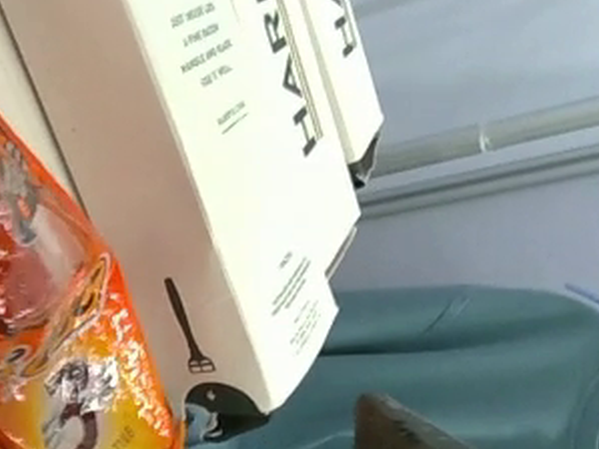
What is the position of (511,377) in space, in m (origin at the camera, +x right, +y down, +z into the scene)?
(0.210, 0.155, 0.816)

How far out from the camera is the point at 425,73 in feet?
2.588

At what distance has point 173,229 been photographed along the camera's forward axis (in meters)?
0.189

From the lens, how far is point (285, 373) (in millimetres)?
207

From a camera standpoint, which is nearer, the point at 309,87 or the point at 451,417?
the point at 309,87

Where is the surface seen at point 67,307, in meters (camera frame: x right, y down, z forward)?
(-0.044, 0.016, 0.144)

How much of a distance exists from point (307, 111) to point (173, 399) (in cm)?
10.9

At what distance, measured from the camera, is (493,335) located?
834mm

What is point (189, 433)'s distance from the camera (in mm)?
218

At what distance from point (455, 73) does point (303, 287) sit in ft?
1.981

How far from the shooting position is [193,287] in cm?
19.4

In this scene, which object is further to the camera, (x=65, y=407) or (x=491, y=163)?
(x=491, y=163)

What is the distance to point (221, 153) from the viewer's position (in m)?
0.197

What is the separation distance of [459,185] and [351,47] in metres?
0.801

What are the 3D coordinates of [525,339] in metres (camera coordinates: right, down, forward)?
(0.224, 0.117, 0.821)

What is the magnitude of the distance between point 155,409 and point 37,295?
0.050 meters

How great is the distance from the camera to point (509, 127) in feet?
1.944

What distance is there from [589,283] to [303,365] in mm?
864

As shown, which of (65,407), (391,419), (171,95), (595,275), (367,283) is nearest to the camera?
(391,419)

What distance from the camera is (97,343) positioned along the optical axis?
0.156m

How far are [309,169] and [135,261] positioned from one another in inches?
3.24

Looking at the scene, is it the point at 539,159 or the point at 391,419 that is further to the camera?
the point at 539,159

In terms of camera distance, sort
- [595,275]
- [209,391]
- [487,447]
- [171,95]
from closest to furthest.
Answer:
1. [171,95]
2. [209,391]
3. [487,447]
4. [595,275]
